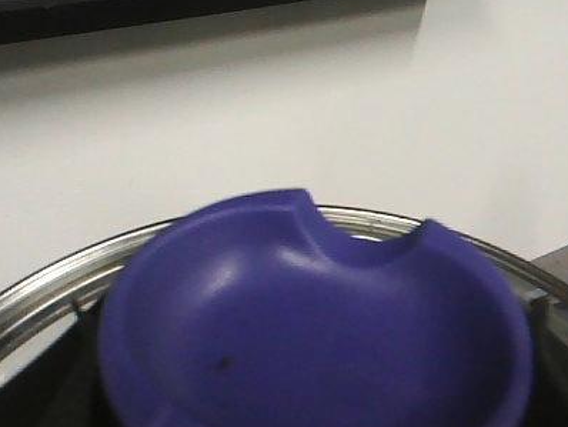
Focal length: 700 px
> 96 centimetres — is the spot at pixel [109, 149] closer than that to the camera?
yes
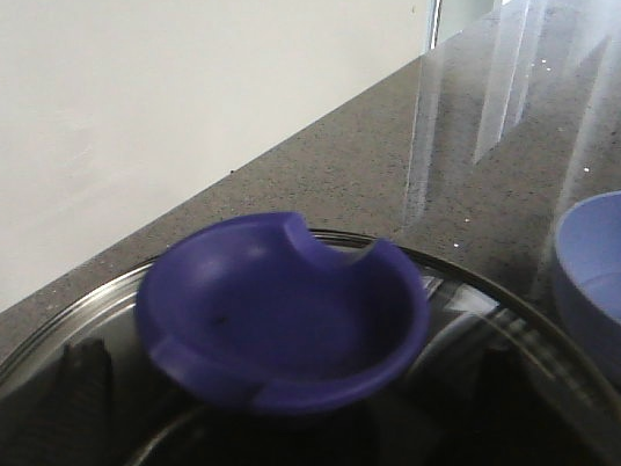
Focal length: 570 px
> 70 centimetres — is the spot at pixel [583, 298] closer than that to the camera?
yes
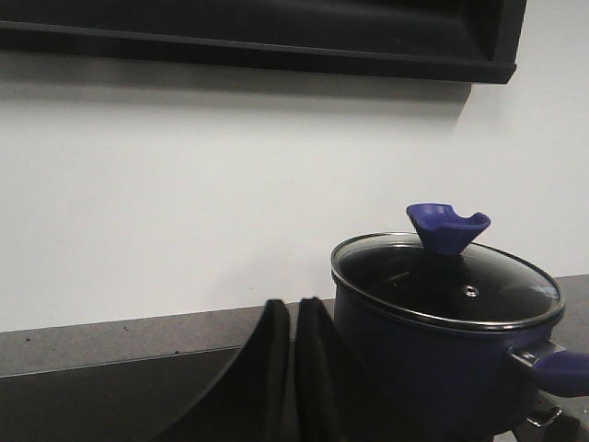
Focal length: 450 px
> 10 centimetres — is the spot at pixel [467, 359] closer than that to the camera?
no
